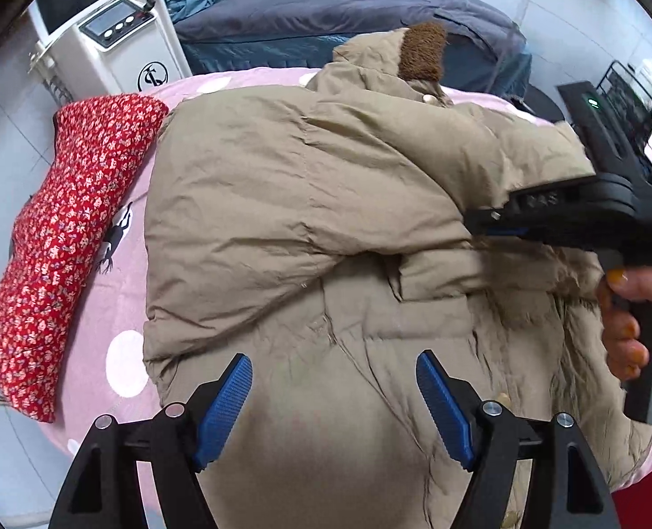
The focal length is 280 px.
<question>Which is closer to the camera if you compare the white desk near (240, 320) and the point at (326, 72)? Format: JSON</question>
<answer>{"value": null}</answer>
<question>which one closer to camera, the point at (149, 169) or the pink spotted cover near (125, 293)? Format: JSON</question>
<answer>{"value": "pink spotted cover near (125, 293)"}</answer>
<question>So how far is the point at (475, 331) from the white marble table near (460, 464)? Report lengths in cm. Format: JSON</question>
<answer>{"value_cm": null}</answer>
